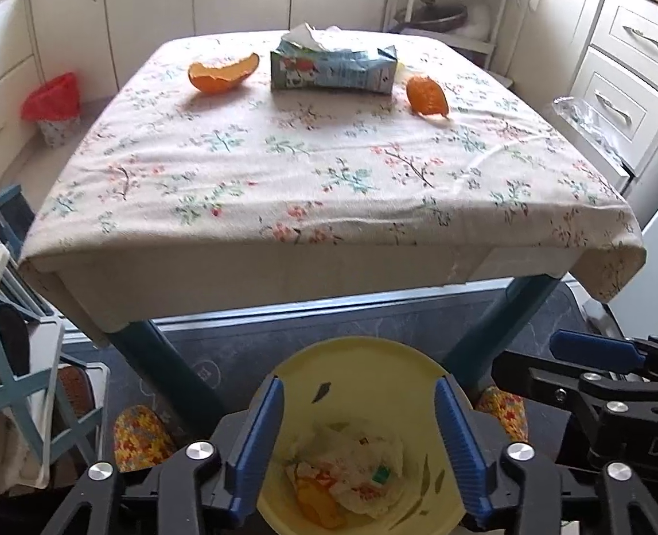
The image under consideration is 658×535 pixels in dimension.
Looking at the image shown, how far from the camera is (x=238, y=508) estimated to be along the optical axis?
0.061 meters

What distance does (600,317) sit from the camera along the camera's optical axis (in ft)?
2.045

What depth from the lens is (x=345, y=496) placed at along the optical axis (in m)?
0.422

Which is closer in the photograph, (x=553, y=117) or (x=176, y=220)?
(x=176, y=220)

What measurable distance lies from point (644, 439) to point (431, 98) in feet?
1.012

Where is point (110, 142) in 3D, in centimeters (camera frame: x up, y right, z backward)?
(11.2, -19.2, -25.3)

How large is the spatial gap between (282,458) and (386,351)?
0.227m

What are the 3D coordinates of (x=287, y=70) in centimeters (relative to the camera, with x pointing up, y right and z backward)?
(19.3, -4.3, -30.7)

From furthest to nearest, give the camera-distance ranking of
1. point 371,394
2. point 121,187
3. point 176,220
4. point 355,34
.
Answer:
point 355,34 → point 371,394 → point 121,187 → point 176,220

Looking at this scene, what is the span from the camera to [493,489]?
0.060 m

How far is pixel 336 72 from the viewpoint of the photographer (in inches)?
12.05

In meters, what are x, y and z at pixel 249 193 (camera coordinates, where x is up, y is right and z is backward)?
(0.045, -0.048, -0.207)

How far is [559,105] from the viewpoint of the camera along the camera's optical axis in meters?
0.747

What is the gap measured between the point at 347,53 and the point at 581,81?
83.5cm

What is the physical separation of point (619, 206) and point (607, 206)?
23 millimetres

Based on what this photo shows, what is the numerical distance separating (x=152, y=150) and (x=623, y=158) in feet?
3.089

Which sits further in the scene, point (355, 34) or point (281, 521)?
point (355, 34)

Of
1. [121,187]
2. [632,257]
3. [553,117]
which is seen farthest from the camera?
[553,117]

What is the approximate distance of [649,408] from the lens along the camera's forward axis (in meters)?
0.066

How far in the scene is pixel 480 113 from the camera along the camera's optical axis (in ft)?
1.059

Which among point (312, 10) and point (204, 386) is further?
point (312, 10)

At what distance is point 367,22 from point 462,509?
1.498m

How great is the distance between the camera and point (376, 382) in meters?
0.391
